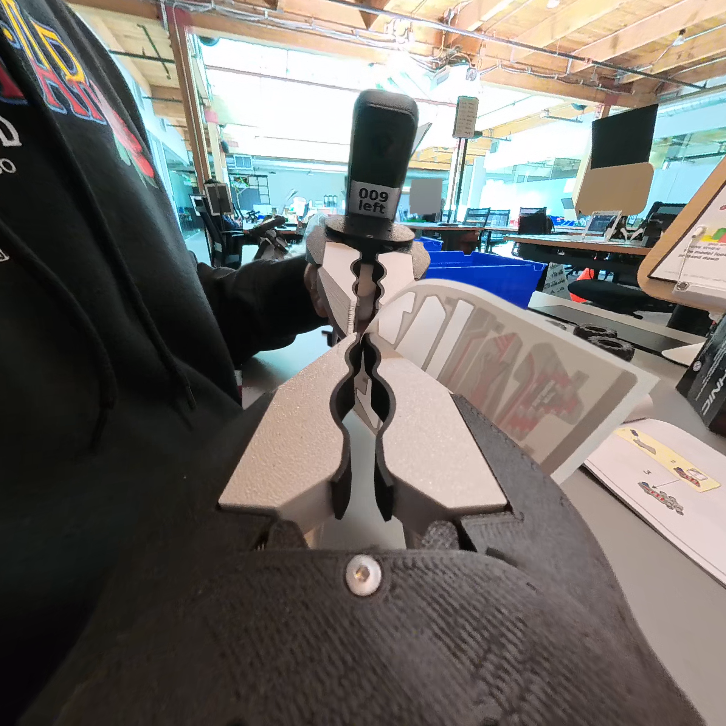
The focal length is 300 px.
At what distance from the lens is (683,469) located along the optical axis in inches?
9.47

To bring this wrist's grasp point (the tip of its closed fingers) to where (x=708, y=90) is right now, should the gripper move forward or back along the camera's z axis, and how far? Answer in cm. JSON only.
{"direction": "forward", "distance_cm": 481.0}

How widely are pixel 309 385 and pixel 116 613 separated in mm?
63

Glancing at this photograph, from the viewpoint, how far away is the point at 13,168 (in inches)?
4.60

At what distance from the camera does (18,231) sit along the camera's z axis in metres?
0.12

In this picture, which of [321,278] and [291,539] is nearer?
[291,539]

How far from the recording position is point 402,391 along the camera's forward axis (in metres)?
0.10

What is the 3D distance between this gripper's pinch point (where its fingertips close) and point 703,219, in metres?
0.55

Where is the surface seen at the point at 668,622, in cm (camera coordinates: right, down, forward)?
(15.2, 12.9, 15.1)

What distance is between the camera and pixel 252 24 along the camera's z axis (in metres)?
3.89

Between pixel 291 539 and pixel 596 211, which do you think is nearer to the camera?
pixel 291 539

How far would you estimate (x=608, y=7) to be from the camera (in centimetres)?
372.7

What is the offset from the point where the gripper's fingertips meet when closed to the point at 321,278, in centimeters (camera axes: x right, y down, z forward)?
(-2.5, -3.7, 3.4)

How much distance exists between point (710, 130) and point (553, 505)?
8.19 m

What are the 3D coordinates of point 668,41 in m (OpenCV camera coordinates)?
(4.698, -4.954, 4.686)

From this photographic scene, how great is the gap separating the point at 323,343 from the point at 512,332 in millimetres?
368

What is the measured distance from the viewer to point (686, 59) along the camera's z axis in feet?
15.76

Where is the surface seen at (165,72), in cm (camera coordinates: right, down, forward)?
(-303.1, -446.4, 467.3)

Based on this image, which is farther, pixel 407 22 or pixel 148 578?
pixel 407 22

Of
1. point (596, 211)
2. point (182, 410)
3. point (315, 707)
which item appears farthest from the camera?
point (596, 211)

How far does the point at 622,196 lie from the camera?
161.3cm

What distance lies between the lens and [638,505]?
210mm

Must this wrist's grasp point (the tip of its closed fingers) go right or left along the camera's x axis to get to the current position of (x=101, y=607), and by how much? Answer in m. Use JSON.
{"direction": "left", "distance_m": 0.042}

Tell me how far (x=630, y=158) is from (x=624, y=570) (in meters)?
2.14

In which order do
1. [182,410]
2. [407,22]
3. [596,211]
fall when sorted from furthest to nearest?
[407,22] → [596,211] → [182,410]

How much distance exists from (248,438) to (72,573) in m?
0.09

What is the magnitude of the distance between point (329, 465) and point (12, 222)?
152mm
